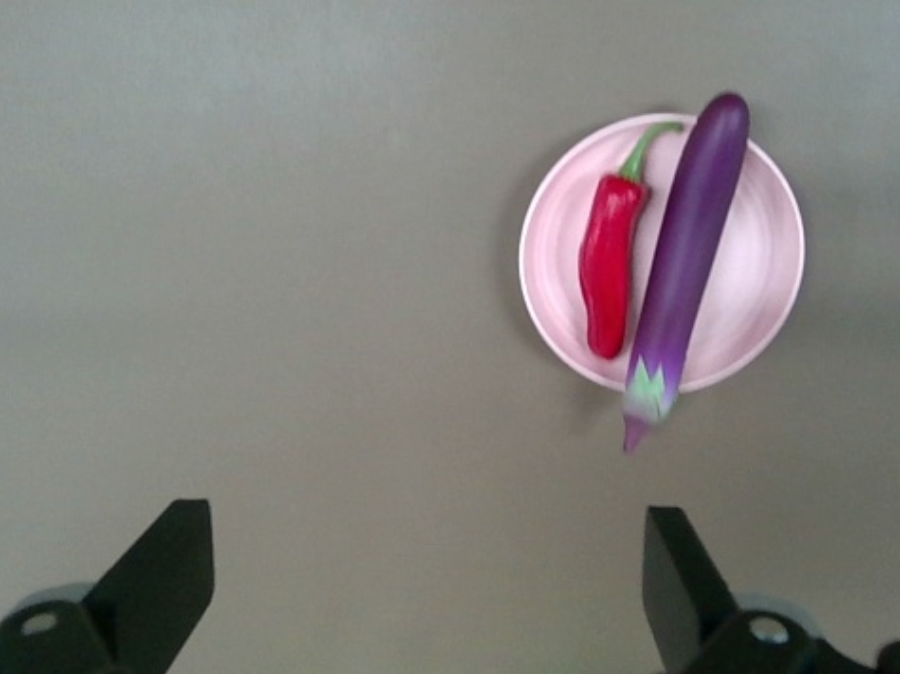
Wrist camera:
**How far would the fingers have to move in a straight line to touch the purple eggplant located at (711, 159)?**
Looks like 36.6 cm.

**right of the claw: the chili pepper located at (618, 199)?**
Yes

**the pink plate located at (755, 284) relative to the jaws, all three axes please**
I'd say 21.1 cm right, 2.2 cm up and 36.7 cm forward.

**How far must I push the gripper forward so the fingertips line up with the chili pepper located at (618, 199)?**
Roughly 33.5 cm.

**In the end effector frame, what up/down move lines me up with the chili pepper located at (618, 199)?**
It's 8.2 cm up.

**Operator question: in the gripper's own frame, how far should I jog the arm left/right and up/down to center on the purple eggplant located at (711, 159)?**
Aligning the claw with the purple eggplant located at (711, 159) in gripper coordinates takes 15.9 cm right and 10.7 cm up.

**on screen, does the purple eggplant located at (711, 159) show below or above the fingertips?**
In the photo, the purple eggplant located at (711, 159) is above the fingertips.

